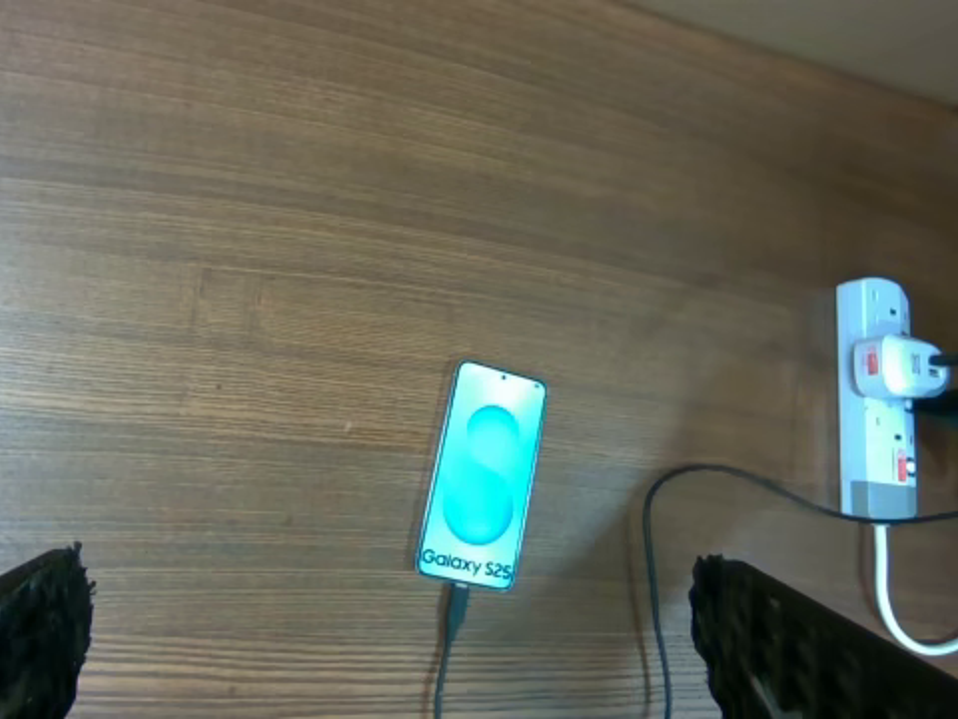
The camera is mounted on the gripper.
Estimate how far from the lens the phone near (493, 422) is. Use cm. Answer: 44.7 centimetres.
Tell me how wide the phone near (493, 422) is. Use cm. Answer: 7.0 centimetres.
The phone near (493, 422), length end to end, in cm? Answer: 14.3 centimetres.
